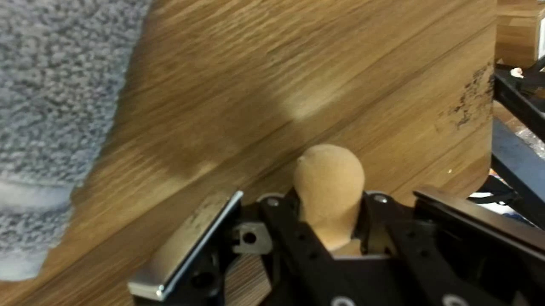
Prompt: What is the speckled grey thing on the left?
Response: It looks like a textured cloth or towel with a pale band near its edge.

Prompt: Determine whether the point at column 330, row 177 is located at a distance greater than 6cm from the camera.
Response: Yes

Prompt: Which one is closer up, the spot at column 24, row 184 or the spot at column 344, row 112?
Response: The spot at column 24, row 184

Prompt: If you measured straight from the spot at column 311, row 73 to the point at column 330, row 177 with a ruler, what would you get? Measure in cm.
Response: 5.4cm

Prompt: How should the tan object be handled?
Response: Grip it gently around its sides, since its rounded shape could slip or roll.

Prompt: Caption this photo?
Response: Gripper and rounded tan object over wood

